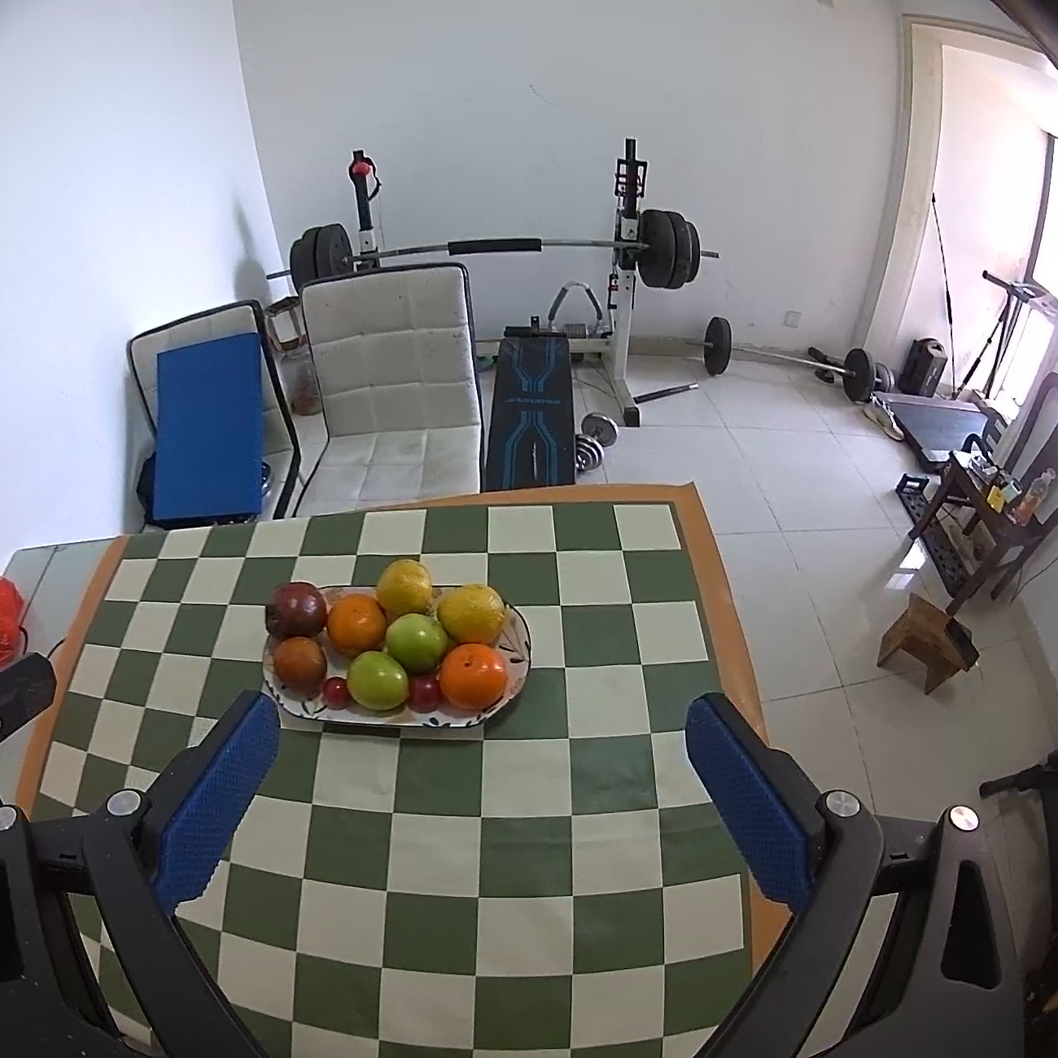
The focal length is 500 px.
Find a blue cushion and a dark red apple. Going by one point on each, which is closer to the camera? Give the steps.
Blue cushion: pixel (210, 383), depth: about 101.8 cm
Dark red apple: pixel (296, 608), depth: about 47.0 cm
Compare the depths: 47.0 < 101.8
Closer to the camera: dark red apple
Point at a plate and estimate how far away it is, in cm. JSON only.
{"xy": [513, 644], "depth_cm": 49.2}
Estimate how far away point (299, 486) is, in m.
1.24
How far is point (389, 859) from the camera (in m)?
0.38
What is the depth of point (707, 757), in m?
0.10
